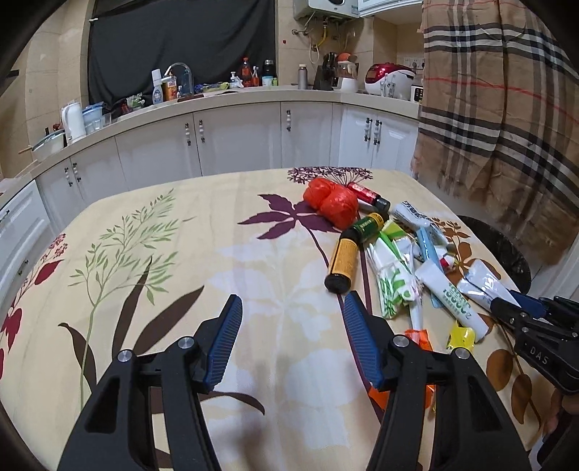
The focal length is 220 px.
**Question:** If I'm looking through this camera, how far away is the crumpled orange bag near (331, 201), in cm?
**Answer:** The depth is 25.1cm.

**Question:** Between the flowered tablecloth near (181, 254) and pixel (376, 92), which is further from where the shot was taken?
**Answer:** Pixel (376, 92) is further away.

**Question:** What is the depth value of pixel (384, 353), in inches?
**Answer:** Roughly 2.7in.

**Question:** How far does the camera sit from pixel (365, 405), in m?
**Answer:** It's 0.113m away.

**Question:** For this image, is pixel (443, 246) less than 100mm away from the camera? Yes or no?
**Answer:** No.

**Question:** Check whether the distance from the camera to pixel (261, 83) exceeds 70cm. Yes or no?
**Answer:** Yes.

